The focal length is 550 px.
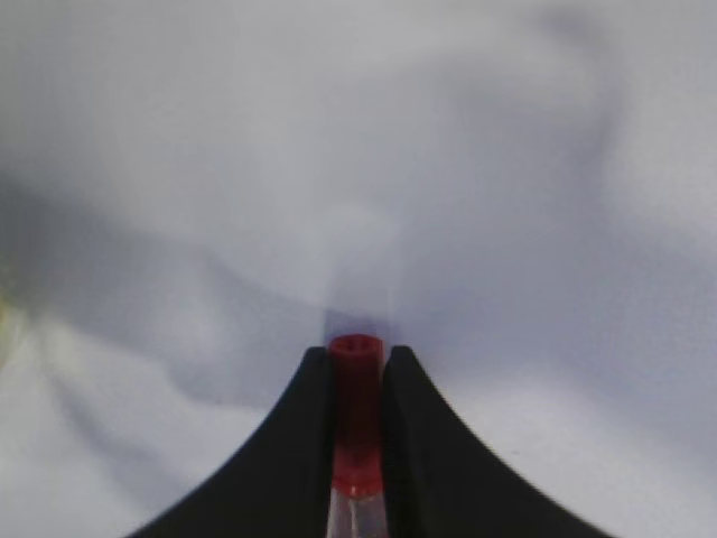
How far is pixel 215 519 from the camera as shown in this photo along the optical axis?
0.204 feet

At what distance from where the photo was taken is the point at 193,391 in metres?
0.135

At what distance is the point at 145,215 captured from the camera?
0.125 meters

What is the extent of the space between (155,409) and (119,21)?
0.090m

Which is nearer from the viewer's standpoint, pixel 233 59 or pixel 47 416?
pixel 233 59

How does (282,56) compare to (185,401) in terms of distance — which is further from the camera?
(185,401)

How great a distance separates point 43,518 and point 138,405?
0.047 m

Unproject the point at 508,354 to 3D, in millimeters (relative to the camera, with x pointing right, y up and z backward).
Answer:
(33, -24, -124)

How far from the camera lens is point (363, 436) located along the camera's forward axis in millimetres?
114

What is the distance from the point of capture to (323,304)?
126 millimetres

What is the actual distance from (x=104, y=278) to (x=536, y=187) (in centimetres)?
10.0

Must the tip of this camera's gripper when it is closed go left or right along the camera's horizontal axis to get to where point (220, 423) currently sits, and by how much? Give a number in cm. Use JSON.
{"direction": "left", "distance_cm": 3.4}

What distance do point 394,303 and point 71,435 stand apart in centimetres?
9.0

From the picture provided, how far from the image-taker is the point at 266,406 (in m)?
0.134

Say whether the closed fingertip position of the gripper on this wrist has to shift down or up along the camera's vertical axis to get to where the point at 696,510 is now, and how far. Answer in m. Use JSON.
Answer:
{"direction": "down", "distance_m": 0.036}

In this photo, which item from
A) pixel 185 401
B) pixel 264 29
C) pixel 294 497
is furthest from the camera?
pixel 185 401

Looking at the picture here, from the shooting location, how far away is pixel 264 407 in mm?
134

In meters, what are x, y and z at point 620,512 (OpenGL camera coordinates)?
(0.062, -0.063, -0.132)

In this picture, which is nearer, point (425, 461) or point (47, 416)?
point (425, 461)

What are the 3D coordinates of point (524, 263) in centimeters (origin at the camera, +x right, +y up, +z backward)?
(3.5, -0.3, -11.9)

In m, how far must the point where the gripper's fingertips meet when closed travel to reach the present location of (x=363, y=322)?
0.010

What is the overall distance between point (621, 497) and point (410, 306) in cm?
6.8

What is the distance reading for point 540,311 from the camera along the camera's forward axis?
0.398ft

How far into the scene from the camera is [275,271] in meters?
0.125

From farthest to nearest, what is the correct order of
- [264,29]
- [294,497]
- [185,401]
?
1. [185,401]
2. [264,29]
3. [294,497]

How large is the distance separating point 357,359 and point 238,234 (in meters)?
0.039

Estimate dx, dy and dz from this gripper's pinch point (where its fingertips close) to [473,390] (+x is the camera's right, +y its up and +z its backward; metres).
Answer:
(0.027, -0.008, -0.006)
